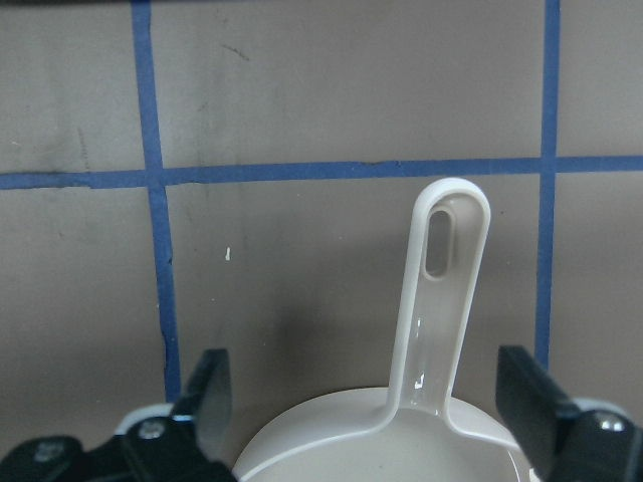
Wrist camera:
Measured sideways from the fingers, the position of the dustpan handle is 0.054 m right.
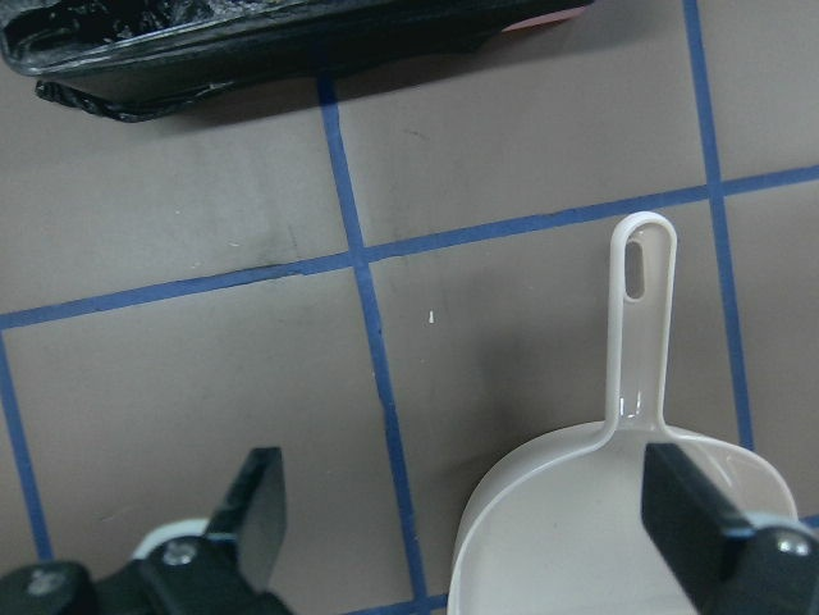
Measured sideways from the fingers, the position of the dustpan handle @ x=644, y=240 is 0.131 m right.
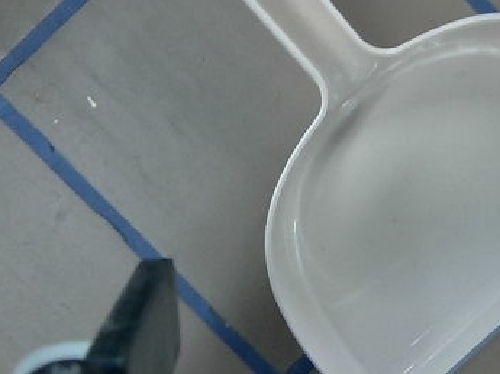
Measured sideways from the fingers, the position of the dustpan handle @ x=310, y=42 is 0.026 m left.
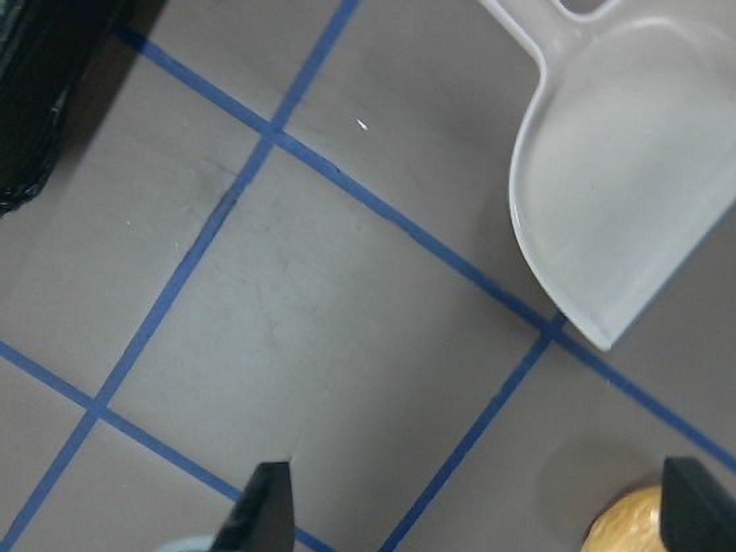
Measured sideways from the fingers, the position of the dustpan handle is 0.057 m right.
